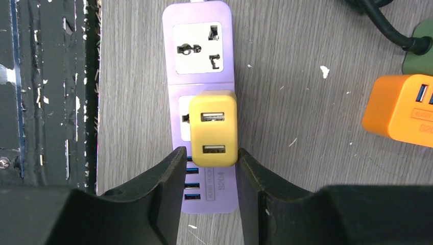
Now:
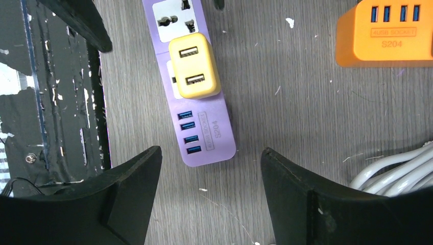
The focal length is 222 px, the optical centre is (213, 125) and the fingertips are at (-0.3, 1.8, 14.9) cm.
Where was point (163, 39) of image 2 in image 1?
[179, 70]
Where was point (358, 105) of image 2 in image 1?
[371, 173]
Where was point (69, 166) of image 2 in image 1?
[48, 178]
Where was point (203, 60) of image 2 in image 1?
[228, 131]
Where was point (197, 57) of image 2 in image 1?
[222, 125]
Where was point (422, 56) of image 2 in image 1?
out of view
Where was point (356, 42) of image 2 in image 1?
[393, 119]
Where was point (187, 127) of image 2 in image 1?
[190, 172]
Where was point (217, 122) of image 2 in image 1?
[223, 174]
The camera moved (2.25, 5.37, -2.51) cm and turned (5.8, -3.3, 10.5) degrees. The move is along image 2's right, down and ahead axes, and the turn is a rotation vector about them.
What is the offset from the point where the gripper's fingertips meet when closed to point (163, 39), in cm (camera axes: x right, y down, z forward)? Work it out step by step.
Same point in image 1: (179, 70)
Lens distortion: small
With the camera's turn undone = (179, 70) rotated by (-5.8, 3.3, -10.5) degrees = (185, 99)
Shift in y = 99 - 39 = 60 px
Pixels from centre = 99 - 125 = -26 px
Depth = (focal length * move down - pixels from centre * move ahead) / shift = (222 * 5.37 - (-26) * (-2.51)) / 60 = (1192.14 - 65.26) / 60 = 1126.88 / 60 = 18.8 cm
Right of the camera = (x - centre x) * depth / focal length = (163 - 213) * 18.8 / 222 = -4.2 cm
Down from the camera = (y - centre y) * depth / focal length = (39 - 125) * 18.8 / 222 = -7.3 cm
Offset = (right, down, depth) - fingertips = (-4.2, -7.3, 18.8) - (-0.3, 1.8, 14.9) = (-3.9, -9.1, 3.9) cm
Between the fingers? no
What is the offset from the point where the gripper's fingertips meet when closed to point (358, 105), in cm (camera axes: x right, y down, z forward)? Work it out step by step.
Same point in image 1: (371, 173)
Lens distortion: small
With the camera's turn undone = (371, 173) rotated by (-5.8, 3.3, -10.5) degrees = (404, 167)
Shift in y = 167 - 105 = 62 px
Pixels from centre = 167 - 125 = 42 px
Depth = (focal length * move down - pixels from centre * move ahead) / shift = (222 * 5.37 - 42 * (-2.51)) / 62 = (1192.14 - (-105.42)) / 62 = 1297.56 / 62 = 20.9 cm
Right of the camera = (x - centre x) * depth / focal length = (358 - 213) * 20.9 / 222 = 13.7 cm
Down from the camera = (y - centre y) * depth / focal length = (105 - 125) * 20.9 / 222 = -1.9 cm
Offset = (right, down, depth) - fingertips = (13.7, -1.9, 20.9) - (-0.3, 1.8, 14.9) = (14.0, -3.7, 6.0) cm
Between the fingers? no
